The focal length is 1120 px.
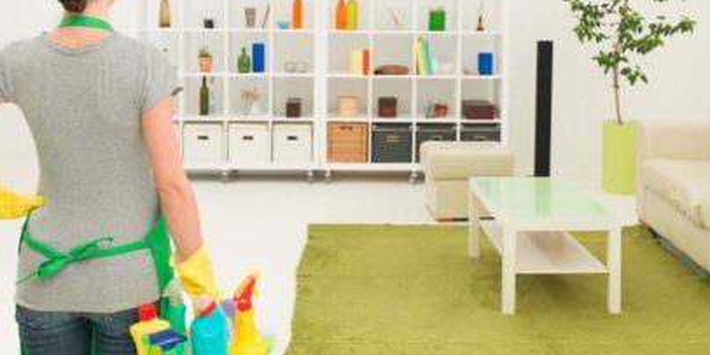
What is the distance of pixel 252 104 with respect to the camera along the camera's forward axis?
9115mm

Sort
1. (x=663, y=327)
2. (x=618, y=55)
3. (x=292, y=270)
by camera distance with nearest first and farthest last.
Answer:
1. (x=663, y=327)
2. (x=292, y=270)
3. (x=618, y=55)

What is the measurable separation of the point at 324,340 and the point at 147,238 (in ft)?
8.46

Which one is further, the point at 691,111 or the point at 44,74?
the point at 691,111

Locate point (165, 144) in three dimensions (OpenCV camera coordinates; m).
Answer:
(-0.35, -0.06, 2.07)

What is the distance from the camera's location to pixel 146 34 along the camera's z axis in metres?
9.08

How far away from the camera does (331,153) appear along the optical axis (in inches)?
352

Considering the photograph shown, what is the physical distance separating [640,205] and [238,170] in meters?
3.63

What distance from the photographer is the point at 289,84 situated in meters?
9.45

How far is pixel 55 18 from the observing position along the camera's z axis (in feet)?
30.8

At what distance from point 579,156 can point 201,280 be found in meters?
7.65

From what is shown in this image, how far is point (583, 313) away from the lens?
5.09 meters

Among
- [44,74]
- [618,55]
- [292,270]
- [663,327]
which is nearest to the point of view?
[44,74]

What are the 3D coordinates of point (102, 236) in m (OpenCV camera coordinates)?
(-0.48, 0.11, 2.13)

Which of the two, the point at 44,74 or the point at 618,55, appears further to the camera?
the point at 618,55

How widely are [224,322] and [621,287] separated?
3818 millimetres

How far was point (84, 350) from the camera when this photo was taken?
7.31ft

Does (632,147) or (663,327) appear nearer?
(663,327)

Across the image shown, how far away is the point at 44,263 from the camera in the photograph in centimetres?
214

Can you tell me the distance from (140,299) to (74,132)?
1.15 feet

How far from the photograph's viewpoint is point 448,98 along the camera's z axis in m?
9.44

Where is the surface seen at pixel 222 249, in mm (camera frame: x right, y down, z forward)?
(-761, 413, 6442)

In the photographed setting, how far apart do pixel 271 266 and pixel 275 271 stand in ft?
0.42
